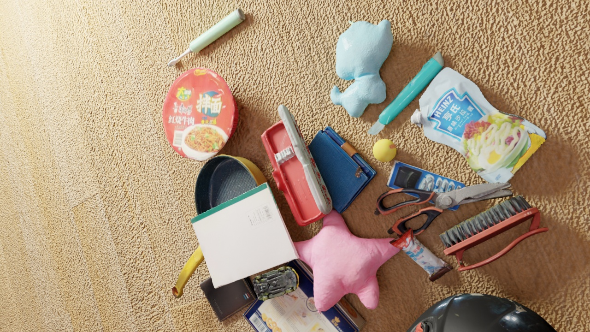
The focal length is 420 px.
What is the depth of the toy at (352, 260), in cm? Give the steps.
Opposite edges: (295, 248), (399, 249)
Physical size parallel to the image plane ≈ 18.5 cm
Size in the image = sqrt((399 - 295)^2 + (249 - 248)^2) = 104 px
Depth = focal length * physical size / size in the image = 420 * 18.5 / 104 = 74.7 cm
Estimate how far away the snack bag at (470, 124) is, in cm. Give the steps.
Opposite edges: (423, 92), (525, 162)
Physical size parallel to the image plane ≈ 19.4 cm
Size in the image = sqrt((525 - 423)^2 + (162 - 92)^2) = 124 px
Depth = focal length * physical size / size in the image = 420 * 19.4 / 124 = 65.7 cm
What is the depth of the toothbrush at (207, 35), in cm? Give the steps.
Opposite edges: (168, 66), (243, 12)
Physical size parallel to the image plane ≈ 20.3 cm
Size in the image = sqrt((243 - 168)^2 + (66 - 12)^2) = 92 px
Depth = focal length * physical size / size in the image = 420 * 20.3 / 92 = 92.7 cm
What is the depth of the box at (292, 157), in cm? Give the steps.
Opposite edges: (278, 107), (328, 214)
Physical size parallel to the image plane ≈ 21.3 cm
Size in the image = sqrt((328 - 278)^2 + (214 - 107)^2) = 118 px
Depth = focal length * physical size / size in the image = 420 * 21.3 / 118 = 75.8 cm
